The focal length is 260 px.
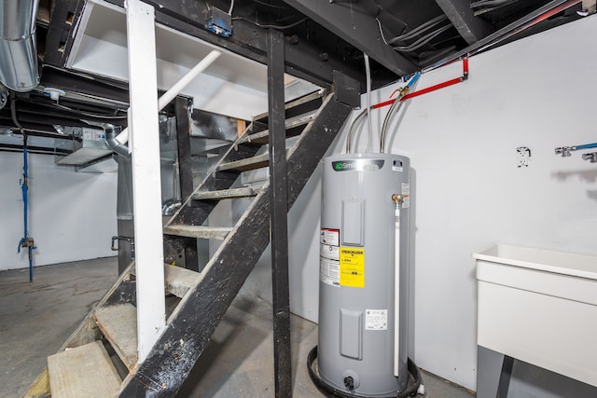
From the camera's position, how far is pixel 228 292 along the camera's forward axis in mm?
1172

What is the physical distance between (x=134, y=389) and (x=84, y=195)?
5.70 meters

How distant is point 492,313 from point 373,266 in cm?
52

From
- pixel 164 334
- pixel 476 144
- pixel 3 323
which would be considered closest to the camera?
pixel 164 334

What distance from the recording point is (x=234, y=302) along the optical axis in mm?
2857

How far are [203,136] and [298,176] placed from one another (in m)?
1.11

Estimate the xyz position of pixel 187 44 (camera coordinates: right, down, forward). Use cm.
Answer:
(-72, -101, 169)

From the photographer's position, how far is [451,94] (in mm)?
1502

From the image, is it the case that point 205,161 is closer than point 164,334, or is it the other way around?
point 164,334

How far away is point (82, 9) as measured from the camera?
44.6 inches

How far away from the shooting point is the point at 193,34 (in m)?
1.15

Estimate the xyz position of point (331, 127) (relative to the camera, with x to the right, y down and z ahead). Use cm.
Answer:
(21, -45, 163)

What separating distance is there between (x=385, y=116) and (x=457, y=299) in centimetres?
120

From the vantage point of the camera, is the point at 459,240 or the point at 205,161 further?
the point at 205,161

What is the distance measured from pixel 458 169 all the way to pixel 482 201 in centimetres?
22

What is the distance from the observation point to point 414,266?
5.50 ft

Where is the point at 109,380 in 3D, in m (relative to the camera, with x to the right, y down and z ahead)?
(-0.78, 0.75, 1.08)

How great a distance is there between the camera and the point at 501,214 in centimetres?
133

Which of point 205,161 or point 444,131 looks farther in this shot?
point 205,161

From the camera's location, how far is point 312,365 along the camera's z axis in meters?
1.71

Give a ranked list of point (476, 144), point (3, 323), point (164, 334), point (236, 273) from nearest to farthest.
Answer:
point (164, 334), point (236, 273), point (476, 144), point (3, 323)

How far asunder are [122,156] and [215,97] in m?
1.37

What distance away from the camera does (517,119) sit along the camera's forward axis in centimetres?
129
